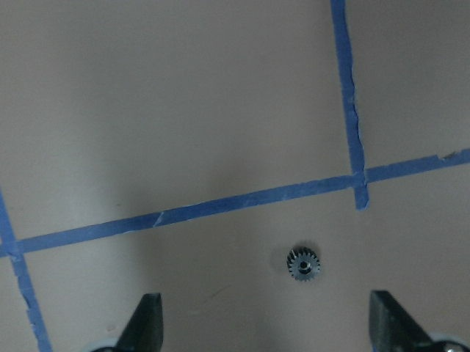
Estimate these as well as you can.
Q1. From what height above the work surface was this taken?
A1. It's 21.7 cm up.

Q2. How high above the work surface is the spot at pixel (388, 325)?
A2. It's 11.5 cm up.

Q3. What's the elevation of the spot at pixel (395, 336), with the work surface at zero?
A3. It's 12.1 cm up.

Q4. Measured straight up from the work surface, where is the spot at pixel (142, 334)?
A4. It's 12.1 cm up.

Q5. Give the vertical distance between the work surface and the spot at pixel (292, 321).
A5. Its height is 0.0 cm.

